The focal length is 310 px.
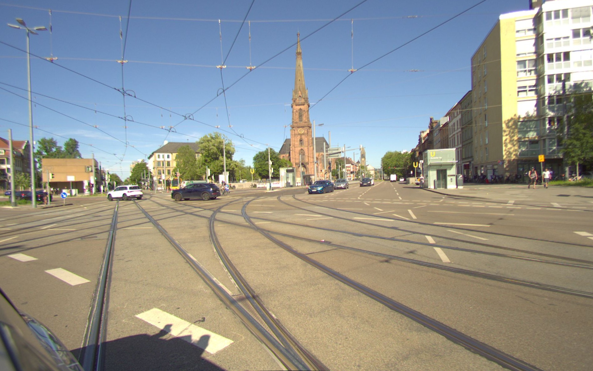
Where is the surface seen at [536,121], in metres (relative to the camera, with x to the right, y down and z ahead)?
(33.30, -8.30, 41.94)

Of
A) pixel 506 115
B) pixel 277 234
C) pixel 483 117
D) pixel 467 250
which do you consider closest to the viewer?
pixel 467 250

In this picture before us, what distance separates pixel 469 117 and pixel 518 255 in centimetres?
6311

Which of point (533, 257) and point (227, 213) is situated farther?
point (227, 213)

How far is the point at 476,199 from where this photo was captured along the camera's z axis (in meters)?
20.8

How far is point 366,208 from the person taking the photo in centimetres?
1680

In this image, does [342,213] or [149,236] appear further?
[342,213]

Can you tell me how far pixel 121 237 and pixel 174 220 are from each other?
4561 mm

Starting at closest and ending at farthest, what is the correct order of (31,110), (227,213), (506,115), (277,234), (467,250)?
(467,250)
(277,234)
(227,213)
(31,110)
(506,115)

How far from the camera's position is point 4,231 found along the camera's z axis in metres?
12.2

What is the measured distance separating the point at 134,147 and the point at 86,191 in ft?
121

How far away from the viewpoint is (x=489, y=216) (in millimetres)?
11730

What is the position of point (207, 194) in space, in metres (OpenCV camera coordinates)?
(-7.74, 0.88, 28.11)

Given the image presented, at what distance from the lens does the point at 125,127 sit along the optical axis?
21137mm

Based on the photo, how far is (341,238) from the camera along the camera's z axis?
333 inches

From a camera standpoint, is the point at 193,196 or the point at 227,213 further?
the point at 193,196

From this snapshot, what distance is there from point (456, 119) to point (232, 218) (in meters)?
71.6

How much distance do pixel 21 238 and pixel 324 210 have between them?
12.7 m

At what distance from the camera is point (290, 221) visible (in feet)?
40.8

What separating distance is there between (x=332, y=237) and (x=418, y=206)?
1020 cm

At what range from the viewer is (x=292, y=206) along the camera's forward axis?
19.7 m

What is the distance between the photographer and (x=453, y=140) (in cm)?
7390

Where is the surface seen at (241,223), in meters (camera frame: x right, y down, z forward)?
(-1.99, 1.51, 12.20)
